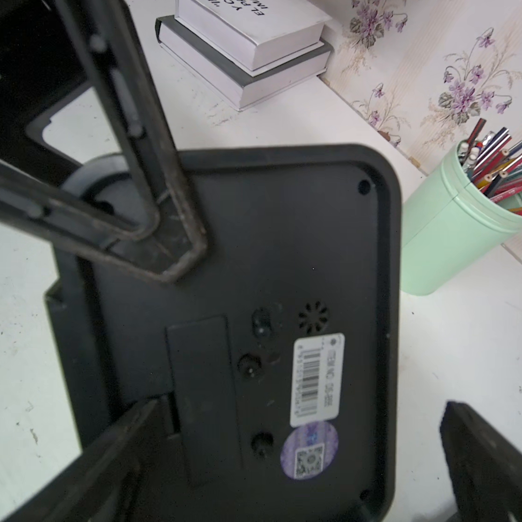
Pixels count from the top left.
Check whether the white barcode sticker at (318, 353) sits less than 1.3 inches away from the jaw tips. Answer yes or no.
=> yes
